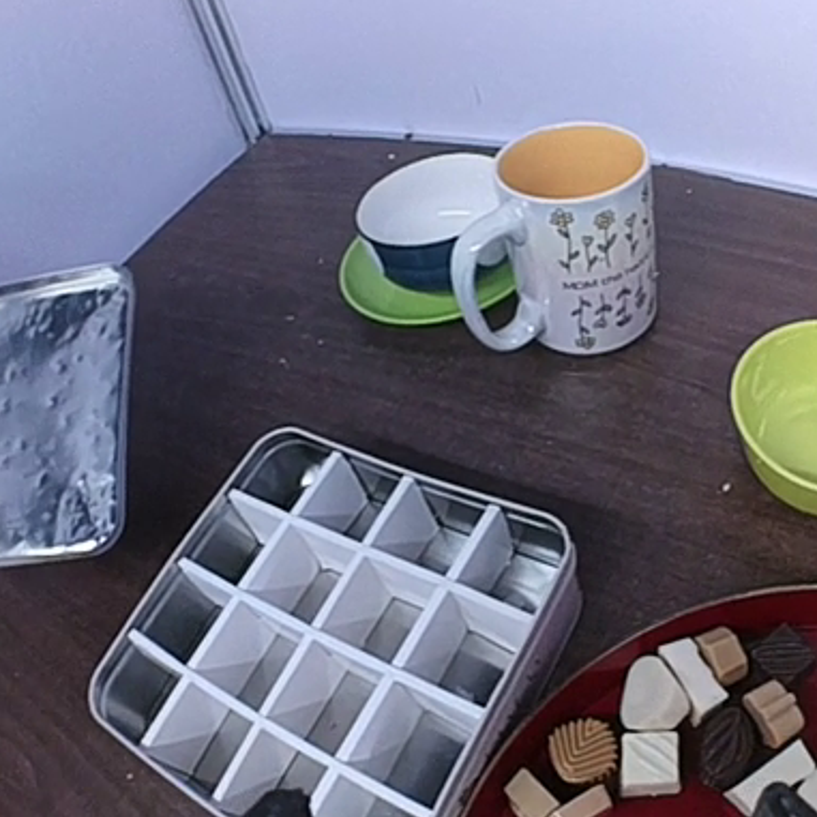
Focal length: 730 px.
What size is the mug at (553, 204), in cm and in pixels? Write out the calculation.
Physical size ≈ 13.4 cm
Endpoints: (553, 127), (553, 348)
Size in pixels = 348 - 127 = 221 px
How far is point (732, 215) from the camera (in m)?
0.518
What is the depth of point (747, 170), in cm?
56.7
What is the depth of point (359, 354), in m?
0.484
